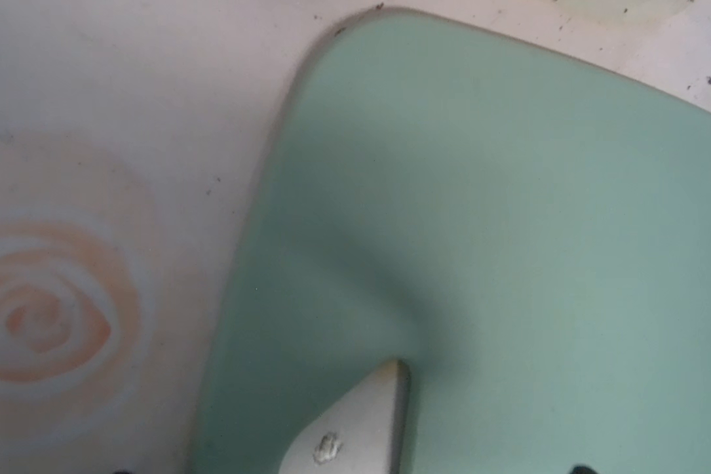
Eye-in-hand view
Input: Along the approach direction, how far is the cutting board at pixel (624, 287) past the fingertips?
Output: ~6.0 cm
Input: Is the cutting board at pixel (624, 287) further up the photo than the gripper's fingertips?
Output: Yes
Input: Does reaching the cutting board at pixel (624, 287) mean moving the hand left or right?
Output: Right
